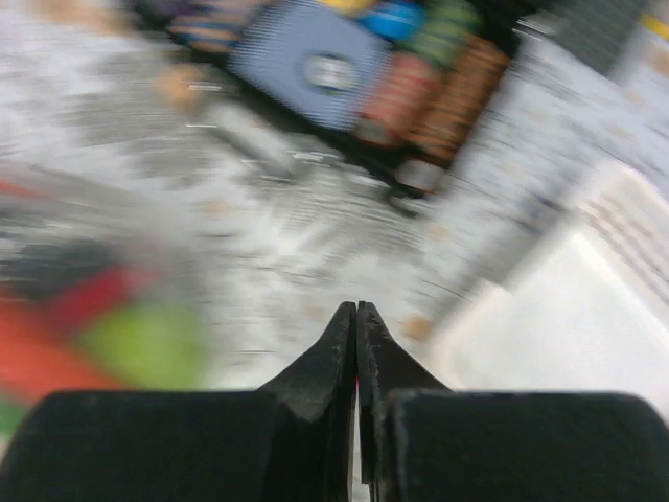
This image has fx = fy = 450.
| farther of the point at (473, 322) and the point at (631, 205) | the point at (631, 205) |
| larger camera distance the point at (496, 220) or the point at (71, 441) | the point at (496, 220) |
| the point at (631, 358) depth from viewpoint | 0.36 meters |
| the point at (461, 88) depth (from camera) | 0.36 meters |
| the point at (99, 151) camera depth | 0.35 meters |
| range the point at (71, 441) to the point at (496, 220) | 0.39 meters |
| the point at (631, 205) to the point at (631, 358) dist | 0.13 meters |
